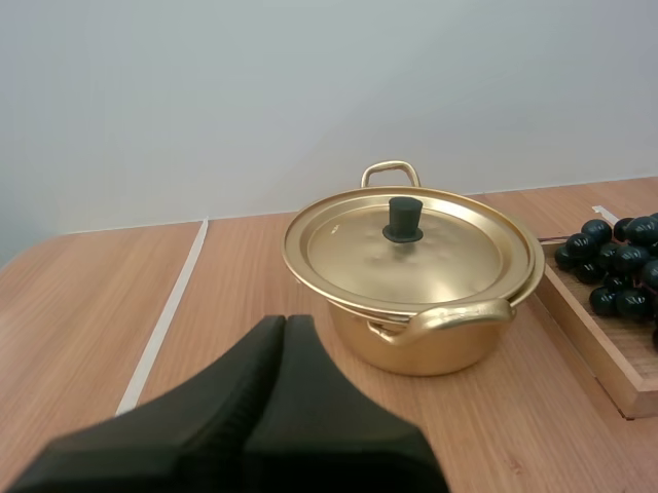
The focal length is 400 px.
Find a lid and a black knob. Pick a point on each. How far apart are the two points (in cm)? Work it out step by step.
Lid: pixel (392, 251), depth ~ 26.6 cm
Black knob: pixel (405, 210), depth ~ 26.4 cm
Offset across the image ~ 2.8 cm
Depth offset = 26.6 - 26.4 = 0.2 cm
Distance = sqrt(offset across the image**2 + depth offset**2) = sqrt(2.8**2 + 0.2**2) = 2.8 cm
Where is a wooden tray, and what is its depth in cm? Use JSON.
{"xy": [615, 346], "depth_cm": 25.1}
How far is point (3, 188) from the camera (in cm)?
45.8
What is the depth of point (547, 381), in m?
0.262
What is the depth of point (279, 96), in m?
0.422
